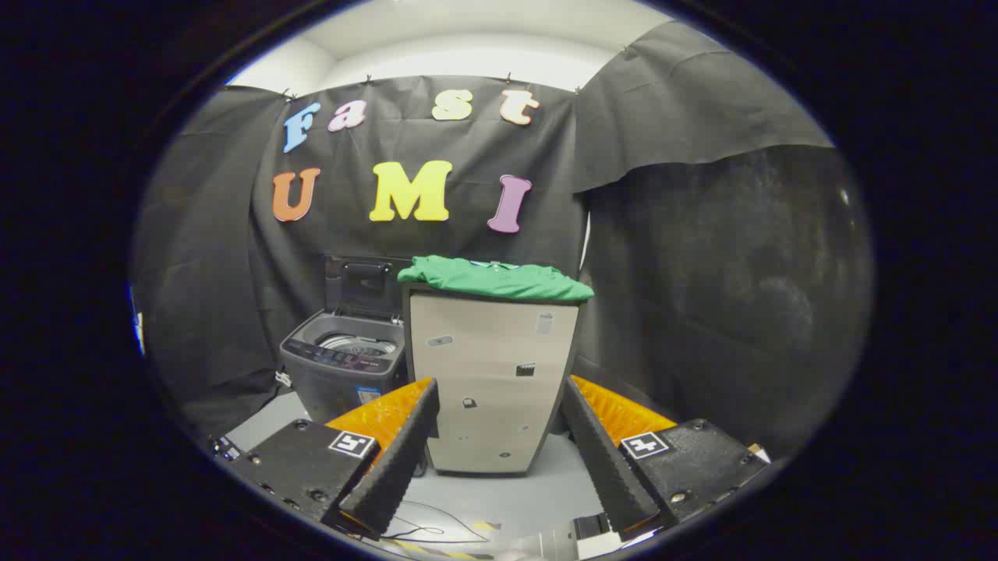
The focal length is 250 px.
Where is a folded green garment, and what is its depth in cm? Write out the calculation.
Pixel: (496, 279)
Edges: (401, 270), (591, 288)
Span in the image = sqrt((591 - 401)^2 + (288 - 270)^2) = 191 px
Physical span: about 39.8 cm
Distance = focal length * physical span / span in the image = 250 * 39.8 / 191 = 52.1 cm
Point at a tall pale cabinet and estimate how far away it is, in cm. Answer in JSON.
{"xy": [491, 382], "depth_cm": 53.1}
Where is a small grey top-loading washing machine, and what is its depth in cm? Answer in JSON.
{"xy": [343, 370], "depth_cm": 47.3}
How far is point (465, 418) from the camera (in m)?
0.555
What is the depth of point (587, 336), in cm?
102.9
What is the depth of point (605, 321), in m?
0.904
